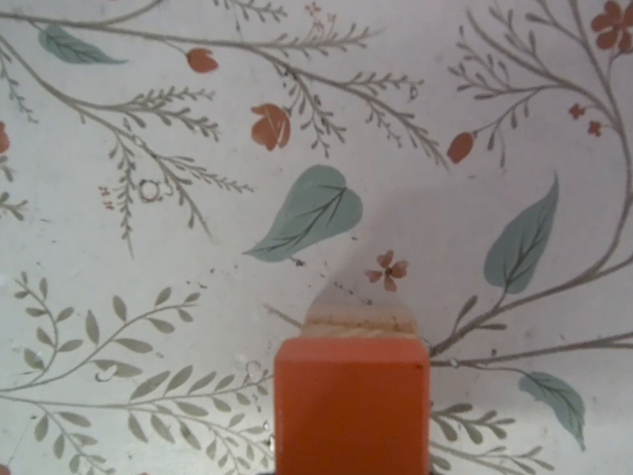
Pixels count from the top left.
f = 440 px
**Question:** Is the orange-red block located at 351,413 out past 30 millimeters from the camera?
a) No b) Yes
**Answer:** b

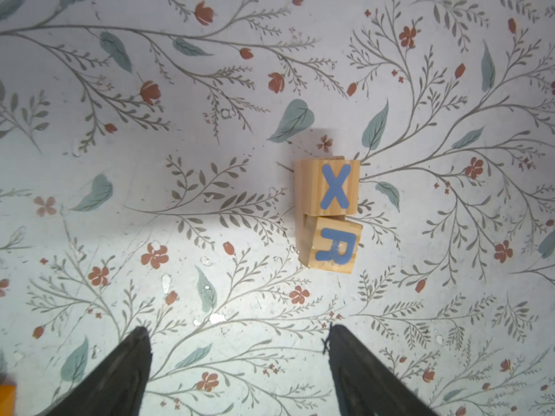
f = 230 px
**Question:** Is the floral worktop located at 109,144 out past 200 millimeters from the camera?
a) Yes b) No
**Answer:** b

